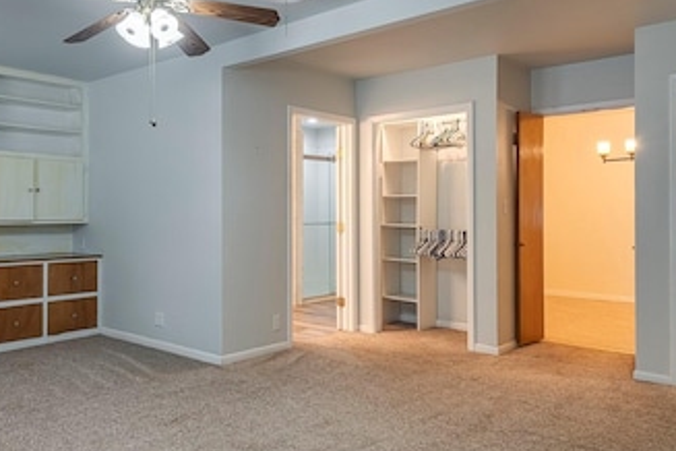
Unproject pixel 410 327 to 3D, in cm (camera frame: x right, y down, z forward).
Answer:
(69, 103, 660)

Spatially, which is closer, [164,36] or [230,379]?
[164,36]

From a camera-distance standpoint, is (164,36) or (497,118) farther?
(497,118)

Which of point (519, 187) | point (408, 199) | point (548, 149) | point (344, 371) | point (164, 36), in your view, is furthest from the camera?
point (548, 149)

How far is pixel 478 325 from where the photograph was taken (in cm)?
558

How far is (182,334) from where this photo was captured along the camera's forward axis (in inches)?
201

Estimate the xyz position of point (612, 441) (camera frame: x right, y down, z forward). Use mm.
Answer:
(1375, 1103, 3540)

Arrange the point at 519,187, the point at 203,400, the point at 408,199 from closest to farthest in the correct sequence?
the point at 203,400 < the point at 519,187 < the point at 408,199

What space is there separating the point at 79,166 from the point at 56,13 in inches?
91.3

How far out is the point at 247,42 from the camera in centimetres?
453

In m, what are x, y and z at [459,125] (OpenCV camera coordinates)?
(1.15, -0.99, 6.43)

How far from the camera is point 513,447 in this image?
3.39 metres

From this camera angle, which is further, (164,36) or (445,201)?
(445,201)

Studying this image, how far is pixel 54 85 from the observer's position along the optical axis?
574 centimetres

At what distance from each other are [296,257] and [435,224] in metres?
2.01

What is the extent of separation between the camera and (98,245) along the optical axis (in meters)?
5.83

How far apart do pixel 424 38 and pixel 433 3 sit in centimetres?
108

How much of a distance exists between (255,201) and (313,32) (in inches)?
60.0

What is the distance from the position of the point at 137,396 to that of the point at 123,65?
2.88 meters

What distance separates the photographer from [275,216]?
17.4 ft

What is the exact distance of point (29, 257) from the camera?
5283mm

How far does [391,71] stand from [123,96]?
2.48 metres

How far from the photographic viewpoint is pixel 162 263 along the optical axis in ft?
17.2
